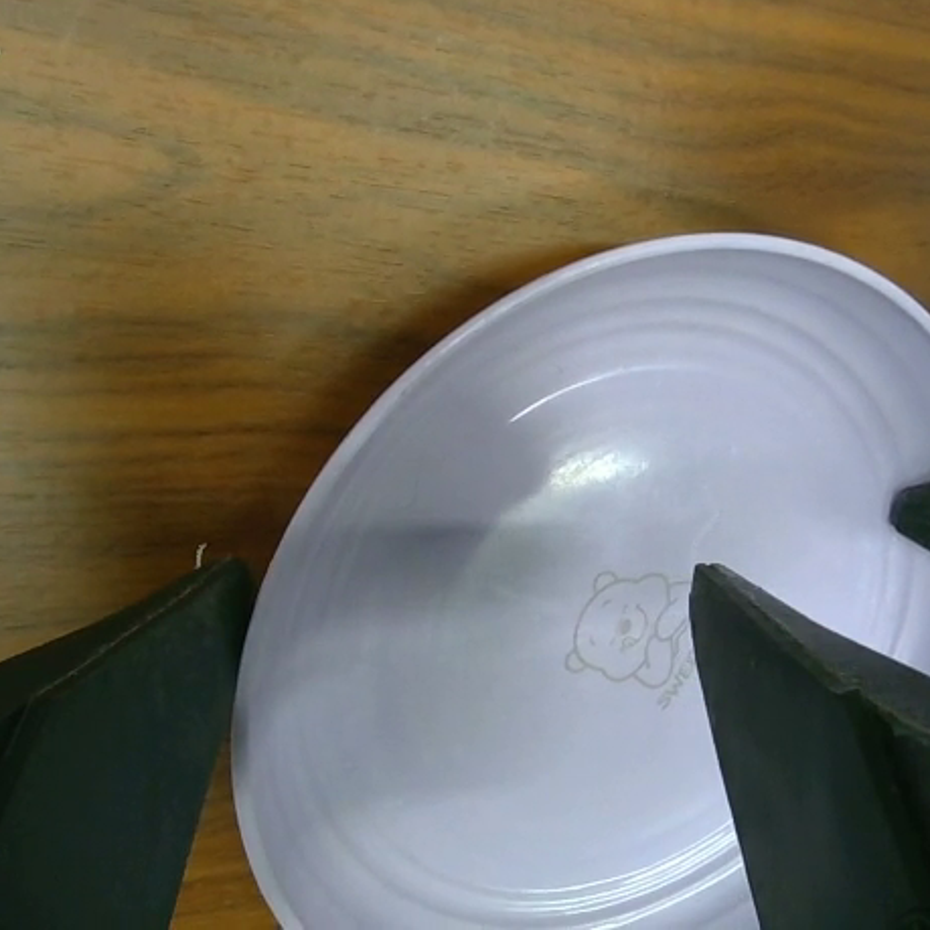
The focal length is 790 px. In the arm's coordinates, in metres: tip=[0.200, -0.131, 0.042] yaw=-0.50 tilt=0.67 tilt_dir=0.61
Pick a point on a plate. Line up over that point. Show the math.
Plate: pixel (475, 742)
Spot straight below the gripper: (439, 541)
Error right in the picture ≈ 0.009 m
Error up in the picture ≈ -0.053 m
Picture right, in the arm's axes = (cos(yaw), sin(yaw)) = (cos(-0.50), sin(-0.50)) = (0.878, -0.479)
Picture up, in the arm's axes = (-sin(yaw), cos(yaw)) = (0.479, 0.878)
Move = error right × picture right + error up × picture up = 0.009 × (0.878, -0.479) + (-0.053) × (0.479, 0.878) = (-0.017, -0.051) m
Target = tip + move = (0.200, -0.131) + (-0.017, -0.051) = (0.183, -0.182) m
Length of the move = √((-0.017)² + (-0.051)²) = 0.054 m
Lined up to begin with (within 0.02 m)? 0.054 ≥ 0.02, so no
